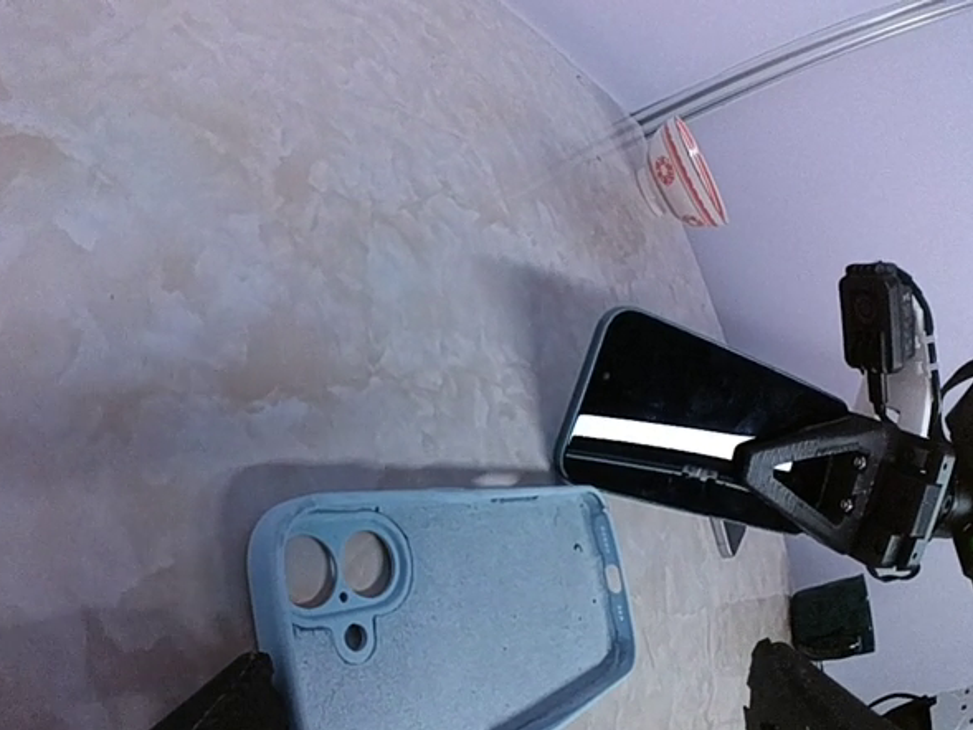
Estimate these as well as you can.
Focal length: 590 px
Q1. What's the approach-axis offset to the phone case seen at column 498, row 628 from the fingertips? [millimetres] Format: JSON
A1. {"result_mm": 51}

